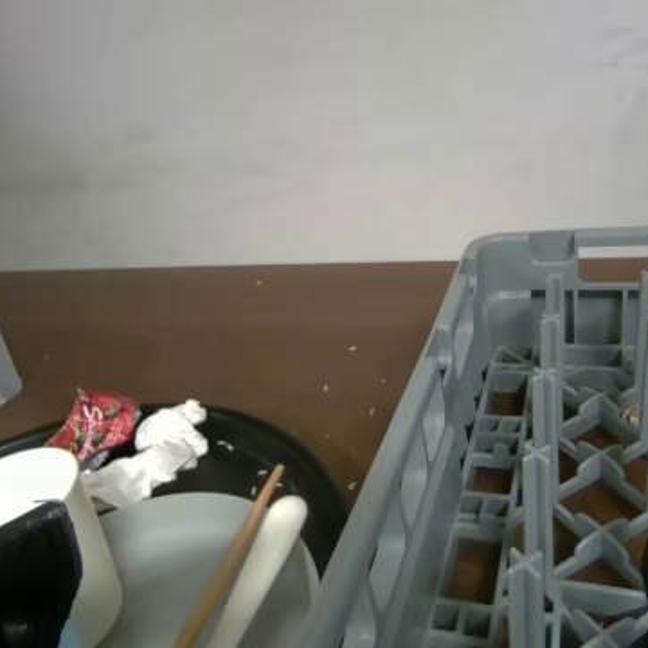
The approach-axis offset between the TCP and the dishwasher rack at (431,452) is 148 millimetres.
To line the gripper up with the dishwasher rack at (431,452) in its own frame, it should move 35 millimetres to the right and 94 millimetres down.
